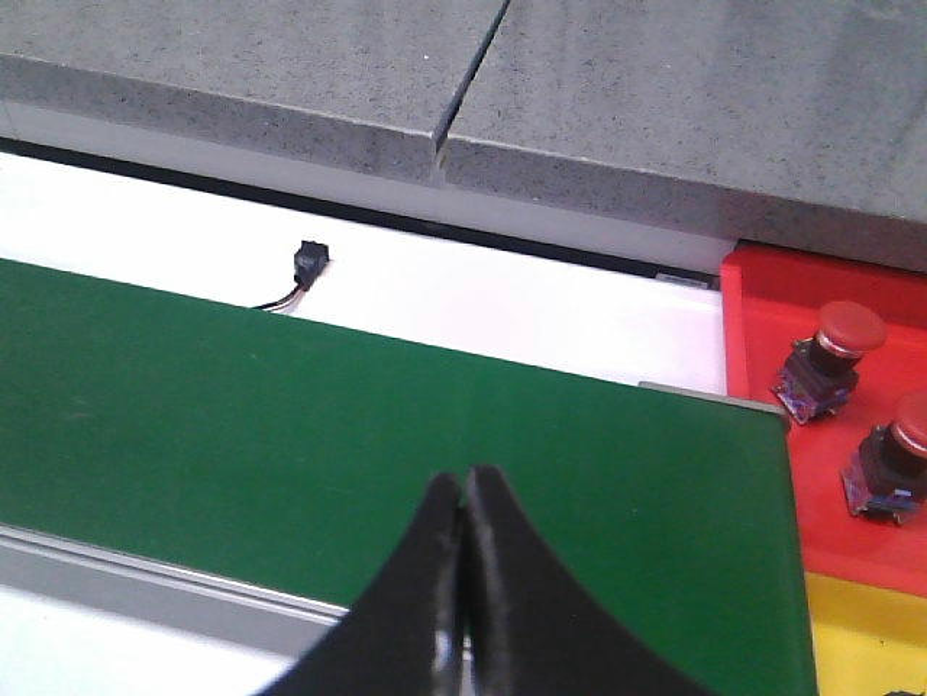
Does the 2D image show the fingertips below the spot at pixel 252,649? no
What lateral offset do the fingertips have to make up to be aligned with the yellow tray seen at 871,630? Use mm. 203 millimetres right
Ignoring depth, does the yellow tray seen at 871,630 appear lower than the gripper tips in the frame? yes
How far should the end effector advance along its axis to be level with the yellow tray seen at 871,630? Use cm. around 19.0 centimetres
